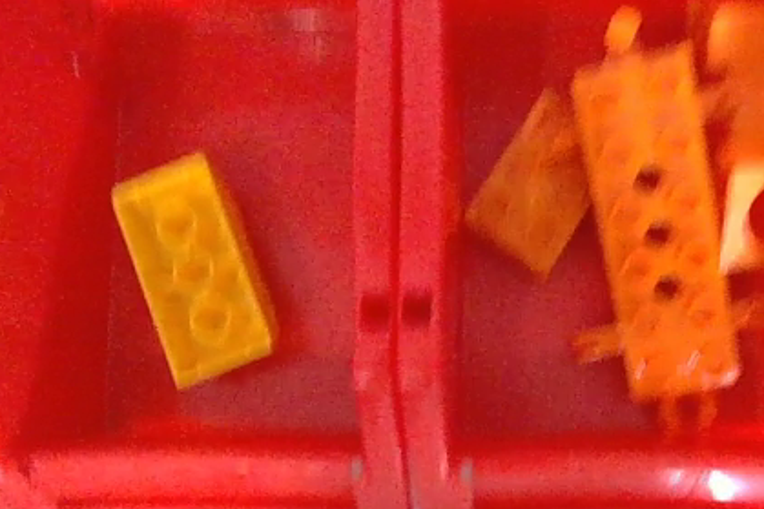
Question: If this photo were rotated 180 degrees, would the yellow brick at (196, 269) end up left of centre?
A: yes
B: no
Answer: B

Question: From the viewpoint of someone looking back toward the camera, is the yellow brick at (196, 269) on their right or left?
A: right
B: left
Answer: A

